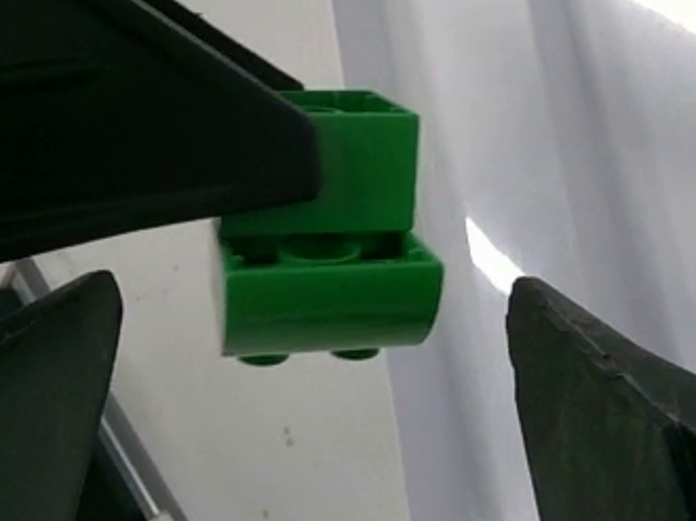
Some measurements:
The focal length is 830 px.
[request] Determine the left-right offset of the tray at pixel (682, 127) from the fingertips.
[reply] The horizontal offset in the image from the tool tip to the tray at pixel (682, 127) is 0.126 meters right.
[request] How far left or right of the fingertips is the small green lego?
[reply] The side offset from the fingertips to the small green lego works out to 0.005 meters right.
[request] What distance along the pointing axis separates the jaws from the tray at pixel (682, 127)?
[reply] For the fingertips to be even with the tray at pixel (682, 127), the arm must advance 0.125 meters.
